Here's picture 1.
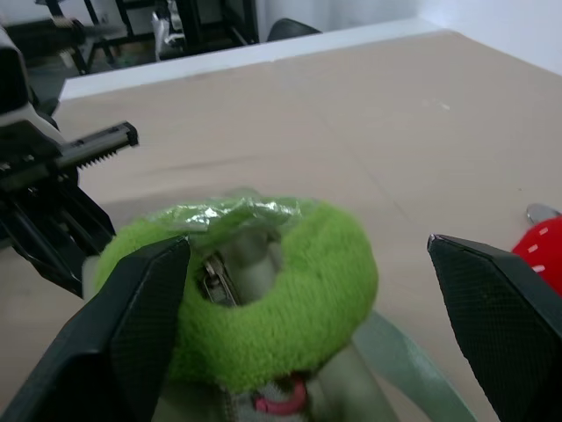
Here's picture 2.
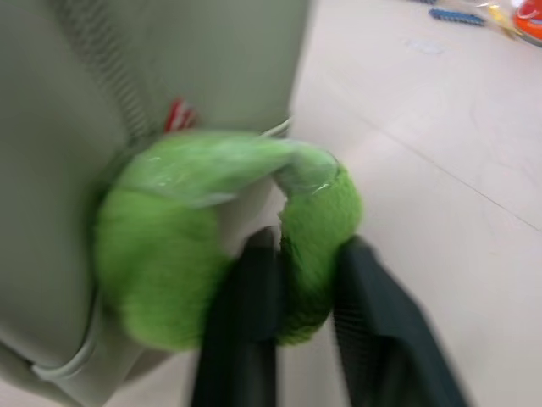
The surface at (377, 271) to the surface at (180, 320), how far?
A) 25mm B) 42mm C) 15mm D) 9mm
B
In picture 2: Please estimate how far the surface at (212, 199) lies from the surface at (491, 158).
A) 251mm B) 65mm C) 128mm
A
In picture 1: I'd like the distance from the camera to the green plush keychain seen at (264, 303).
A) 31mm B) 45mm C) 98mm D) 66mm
C
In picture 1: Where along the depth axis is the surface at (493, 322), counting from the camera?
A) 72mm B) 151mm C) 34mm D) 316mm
A
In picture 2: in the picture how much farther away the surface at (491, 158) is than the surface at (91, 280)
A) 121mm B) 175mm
B
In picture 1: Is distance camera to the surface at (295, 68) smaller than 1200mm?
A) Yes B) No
A
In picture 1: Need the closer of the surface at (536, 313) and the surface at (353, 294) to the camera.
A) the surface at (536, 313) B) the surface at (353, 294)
A
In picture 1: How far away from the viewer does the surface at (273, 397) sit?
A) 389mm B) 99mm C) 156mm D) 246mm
B
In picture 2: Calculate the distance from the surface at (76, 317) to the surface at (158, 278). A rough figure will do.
19mm
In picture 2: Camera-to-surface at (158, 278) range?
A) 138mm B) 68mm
B
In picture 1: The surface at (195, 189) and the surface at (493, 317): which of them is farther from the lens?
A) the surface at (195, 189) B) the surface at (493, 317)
A
